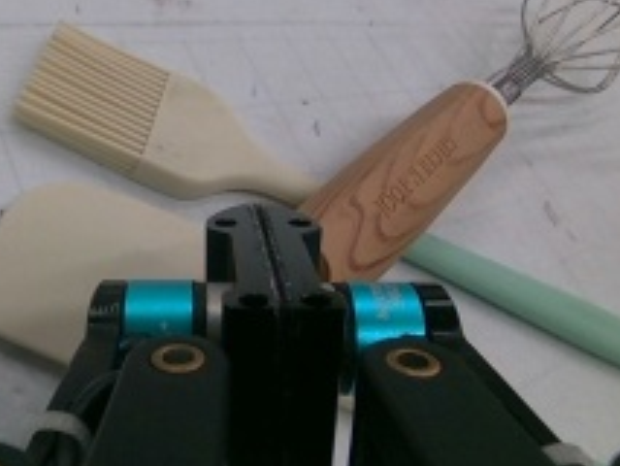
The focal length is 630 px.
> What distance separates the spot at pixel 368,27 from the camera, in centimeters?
Approximately 22.7 cm
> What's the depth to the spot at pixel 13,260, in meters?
Approximately 0.109 m
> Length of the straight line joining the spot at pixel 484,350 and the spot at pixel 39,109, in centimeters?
Approximately 12.5 cm
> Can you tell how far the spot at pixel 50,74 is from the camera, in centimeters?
Approximately 13.1 cm
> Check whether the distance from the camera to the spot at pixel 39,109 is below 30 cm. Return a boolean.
True
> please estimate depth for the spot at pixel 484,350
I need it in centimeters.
Approximately 17.3 cm
